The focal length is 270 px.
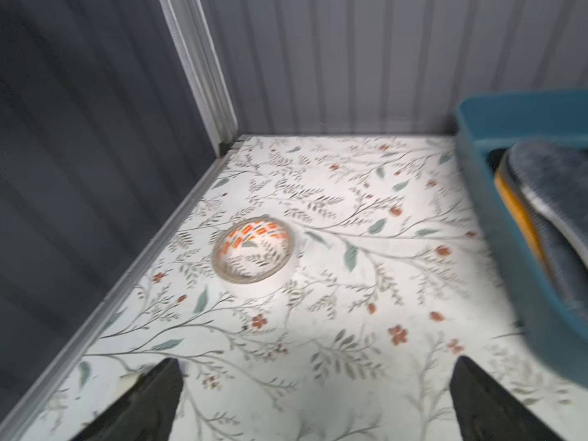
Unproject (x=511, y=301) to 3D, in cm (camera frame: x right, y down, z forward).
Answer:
(19.1, 6.7, 22.7)

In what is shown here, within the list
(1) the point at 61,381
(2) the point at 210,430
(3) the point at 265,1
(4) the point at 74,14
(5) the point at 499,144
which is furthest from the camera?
(3) the point at 265,1

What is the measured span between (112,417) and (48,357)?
0.37 meters

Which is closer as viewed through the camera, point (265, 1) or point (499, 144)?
point (499, 144)

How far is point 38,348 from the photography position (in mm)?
329

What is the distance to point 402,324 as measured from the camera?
235mm

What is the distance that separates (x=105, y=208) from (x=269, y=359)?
0.30m

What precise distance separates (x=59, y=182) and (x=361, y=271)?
1.171 ft

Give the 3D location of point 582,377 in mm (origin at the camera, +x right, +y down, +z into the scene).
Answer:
(188, 96, 165)

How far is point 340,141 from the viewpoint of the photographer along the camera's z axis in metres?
0.46

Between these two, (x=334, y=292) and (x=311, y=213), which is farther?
(x=311, y=213)

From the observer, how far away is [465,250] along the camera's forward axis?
10.72 inches

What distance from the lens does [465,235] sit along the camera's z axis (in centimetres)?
28.5

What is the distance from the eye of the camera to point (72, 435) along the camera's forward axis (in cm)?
22.6

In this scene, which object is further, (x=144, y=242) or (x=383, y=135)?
(x=383, y=135)

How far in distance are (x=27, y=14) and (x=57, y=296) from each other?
285mm

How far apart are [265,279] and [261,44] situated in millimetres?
399

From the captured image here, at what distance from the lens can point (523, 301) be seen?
0.20 metres

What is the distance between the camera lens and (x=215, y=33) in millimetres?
490

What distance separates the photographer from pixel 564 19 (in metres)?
0.33

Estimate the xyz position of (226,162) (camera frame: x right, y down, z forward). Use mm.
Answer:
(-114, -94, 480)

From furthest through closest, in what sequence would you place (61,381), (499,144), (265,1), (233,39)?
(233,39) > (265,1) > (499,144) > (61,381)

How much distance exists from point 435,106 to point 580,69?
18.9cm
